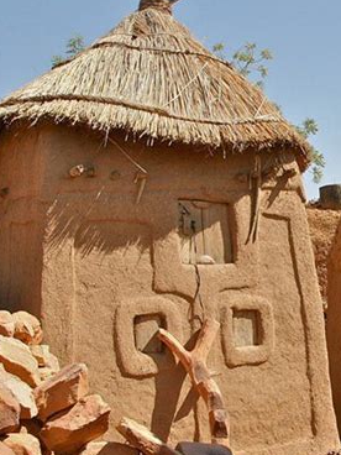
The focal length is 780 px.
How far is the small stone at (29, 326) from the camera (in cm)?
592.2
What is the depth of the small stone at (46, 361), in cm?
586.3
